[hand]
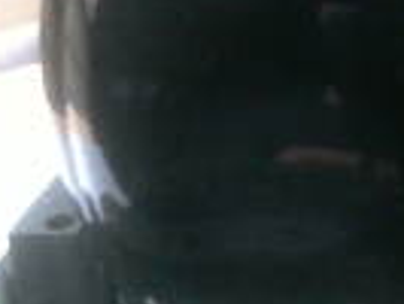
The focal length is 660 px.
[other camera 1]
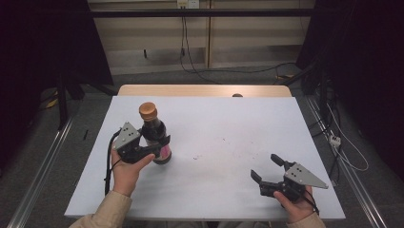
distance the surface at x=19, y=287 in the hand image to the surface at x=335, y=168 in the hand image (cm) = 4
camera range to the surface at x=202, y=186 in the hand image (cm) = 6
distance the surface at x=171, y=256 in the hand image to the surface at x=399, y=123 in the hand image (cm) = 3
